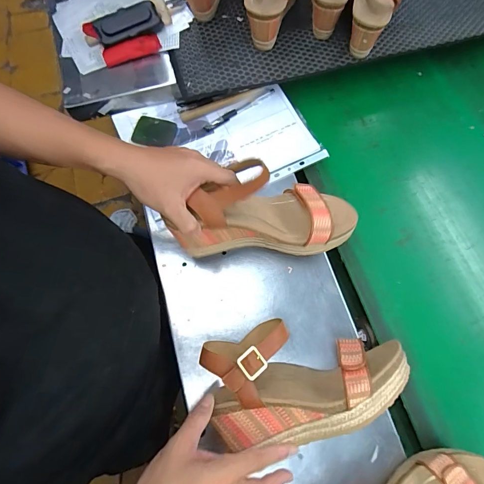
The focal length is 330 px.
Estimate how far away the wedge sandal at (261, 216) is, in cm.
42.8
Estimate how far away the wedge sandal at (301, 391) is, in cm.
39.8
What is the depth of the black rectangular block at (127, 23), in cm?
57.4
